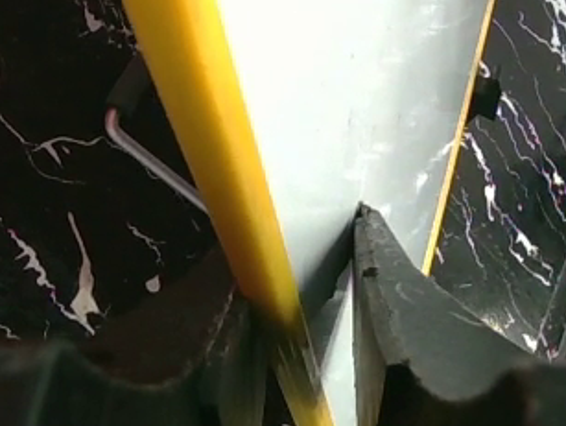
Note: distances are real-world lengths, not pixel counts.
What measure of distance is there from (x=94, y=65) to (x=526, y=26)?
323 millimetres

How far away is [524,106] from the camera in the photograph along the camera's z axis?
1.473 feet

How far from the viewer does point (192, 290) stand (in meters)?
0.101

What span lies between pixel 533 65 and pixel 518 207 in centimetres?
10.8

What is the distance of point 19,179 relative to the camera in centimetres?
23.6

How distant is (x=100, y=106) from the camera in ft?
0.851

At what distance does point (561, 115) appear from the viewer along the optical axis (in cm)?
47.8

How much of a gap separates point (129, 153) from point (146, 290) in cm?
4.9

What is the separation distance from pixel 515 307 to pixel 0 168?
0.935 ft

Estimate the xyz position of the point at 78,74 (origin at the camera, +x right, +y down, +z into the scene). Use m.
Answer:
(-0.073, -0.049, 0.255)

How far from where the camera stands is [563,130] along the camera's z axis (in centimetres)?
47.6

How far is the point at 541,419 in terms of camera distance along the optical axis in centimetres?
3.5

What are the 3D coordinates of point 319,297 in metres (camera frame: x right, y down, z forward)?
(0.007, 0.015, 0.130)

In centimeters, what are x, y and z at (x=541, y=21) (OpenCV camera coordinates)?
(18.1, -13.4, 48.5)

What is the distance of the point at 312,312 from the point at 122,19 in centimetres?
18.3

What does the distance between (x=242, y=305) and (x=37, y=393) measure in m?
0.064

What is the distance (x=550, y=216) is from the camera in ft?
1.456

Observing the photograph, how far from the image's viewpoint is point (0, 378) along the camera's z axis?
0.035m
